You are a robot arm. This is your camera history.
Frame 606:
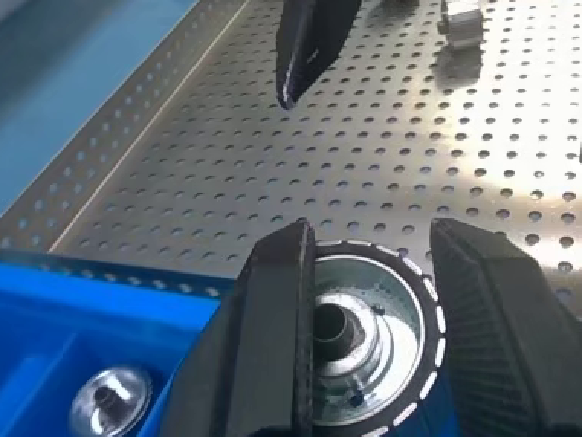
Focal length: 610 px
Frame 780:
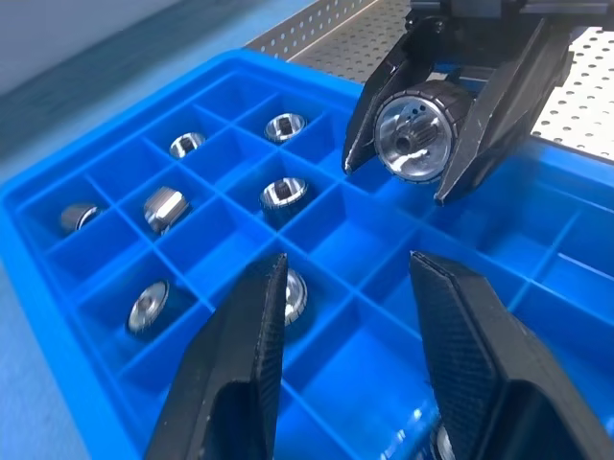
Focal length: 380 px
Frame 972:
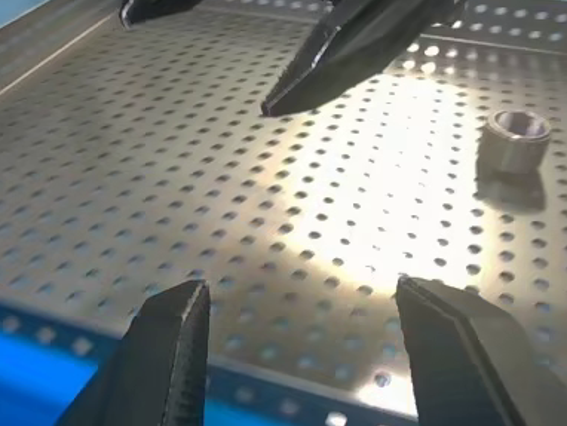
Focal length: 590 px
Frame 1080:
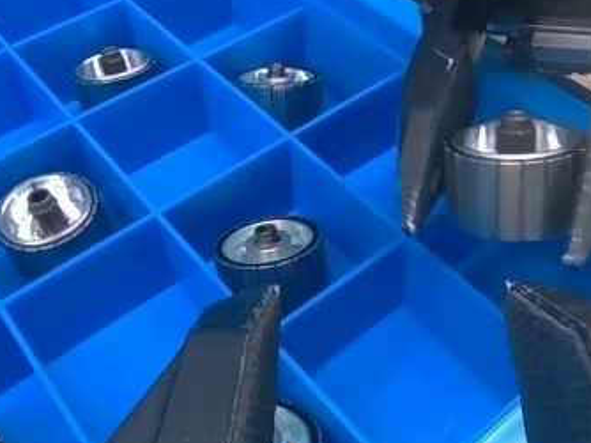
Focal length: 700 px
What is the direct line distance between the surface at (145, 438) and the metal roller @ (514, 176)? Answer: 118 mm
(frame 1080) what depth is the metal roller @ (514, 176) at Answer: 162 mm
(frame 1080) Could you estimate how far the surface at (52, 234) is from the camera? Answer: 228 mm
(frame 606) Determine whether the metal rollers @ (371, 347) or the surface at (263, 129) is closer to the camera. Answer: the metal rollers @ (371, 347)
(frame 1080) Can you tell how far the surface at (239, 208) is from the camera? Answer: 239 mm
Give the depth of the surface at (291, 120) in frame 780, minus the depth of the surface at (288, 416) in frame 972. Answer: 93 mm
